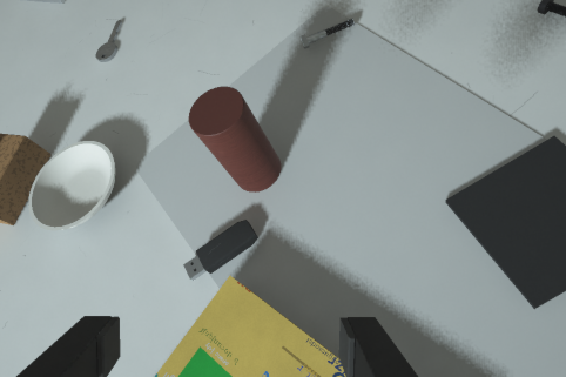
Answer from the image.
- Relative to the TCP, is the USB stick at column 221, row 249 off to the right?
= Nope
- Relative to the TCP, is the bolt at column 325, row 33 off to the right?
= Yep
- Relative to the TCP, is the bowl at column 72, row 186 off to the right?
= Nope
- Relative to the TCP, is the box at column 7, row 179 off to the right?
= Nope
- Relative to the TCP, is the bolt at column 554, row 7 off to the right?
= Yep
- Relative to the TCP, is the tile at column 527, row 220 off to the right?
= Yep
